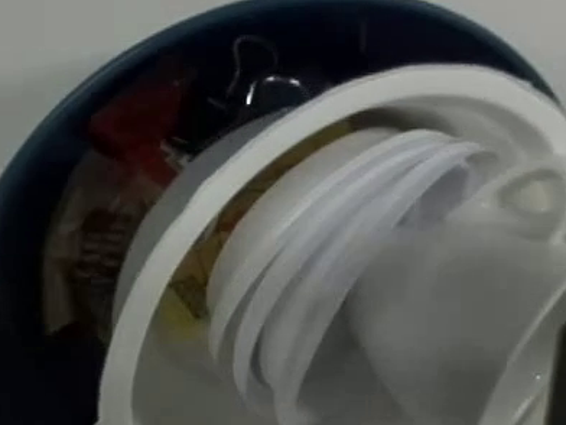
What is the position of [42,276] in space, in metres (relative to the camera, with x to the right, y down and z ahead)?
(-0.066, 0.018, 0.286)

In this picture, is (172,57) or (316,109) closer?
(316,109)

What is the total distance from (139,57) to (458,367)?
0.111 meters

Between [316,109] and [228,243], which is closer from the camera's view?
[316,109]

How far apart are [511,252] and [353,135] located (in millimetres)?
50

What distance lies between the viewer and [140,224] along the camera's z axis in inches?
10.34

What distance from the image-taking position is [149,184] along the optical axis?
0.912 ft

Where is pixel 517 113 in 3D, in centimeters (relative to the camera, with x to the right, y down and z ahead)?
(5.3, -2.3, 26.6)

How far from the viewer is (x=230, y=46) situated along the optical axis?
262mm

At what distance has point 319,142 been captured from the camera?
26.7 centimetres

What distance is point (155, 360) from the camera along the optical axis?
293 millimetres

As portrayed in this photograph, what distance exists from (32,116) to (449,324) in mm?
129

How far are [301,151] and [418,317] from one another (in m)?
0.053

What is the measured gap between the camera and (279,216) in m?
0.264

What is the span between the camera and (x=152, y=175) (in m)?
0.277

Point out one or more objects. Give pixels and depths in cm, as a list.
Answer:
- white mug (429, 323): 28.0 cm
- dark-blue bowl (18, 308): 28.4 cm

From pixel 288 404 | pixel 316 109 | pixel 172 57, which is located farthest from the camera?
pixel 288 404

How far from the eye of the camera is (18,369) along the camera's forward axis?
0.940 feet
